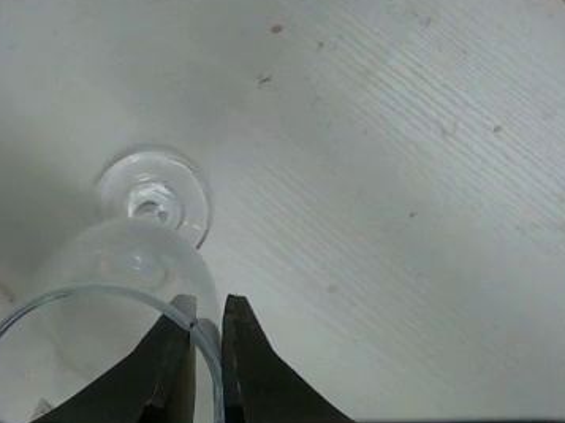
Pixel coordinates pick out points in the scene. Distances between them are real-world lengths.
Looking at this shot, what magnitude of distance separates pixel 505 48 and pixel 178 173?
185 mm

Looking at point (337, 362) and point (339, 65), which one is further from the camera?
point (337, 362)

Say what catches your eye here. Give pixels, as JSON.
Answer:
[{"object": "wine glass", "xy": [117, 257]}]

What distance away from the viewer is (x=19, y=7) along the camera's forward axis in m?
0.319

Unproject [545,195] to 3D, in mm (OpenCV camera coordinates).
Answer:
(142, -9, 350)

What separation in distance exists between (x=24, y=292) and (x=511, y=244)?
27.1cm

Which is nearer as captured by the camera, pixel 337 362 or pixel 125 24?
pixel 125 24

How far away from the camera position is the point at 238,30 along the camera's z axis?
0.328 metres

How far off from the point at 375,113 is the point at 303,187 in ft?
0.181

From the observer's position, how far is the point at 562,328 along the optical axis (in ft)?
1.186

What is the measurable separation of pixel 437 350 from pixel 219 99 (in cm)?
18.5

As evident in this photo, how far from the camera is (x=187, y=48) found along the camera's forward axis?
328 millimetres

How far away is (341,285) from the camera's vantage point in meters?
0.350

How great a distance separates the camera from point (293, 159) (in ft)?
1.113

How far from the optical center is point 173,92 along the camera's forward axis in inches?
13.01

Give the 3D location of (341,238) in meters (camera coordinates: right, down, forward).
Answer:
(0.031, 0.015, 0.347)

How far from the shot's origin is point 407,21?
33.3 centimetres

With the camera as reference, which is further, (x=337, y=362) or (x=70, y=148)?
(x=337, y=362)
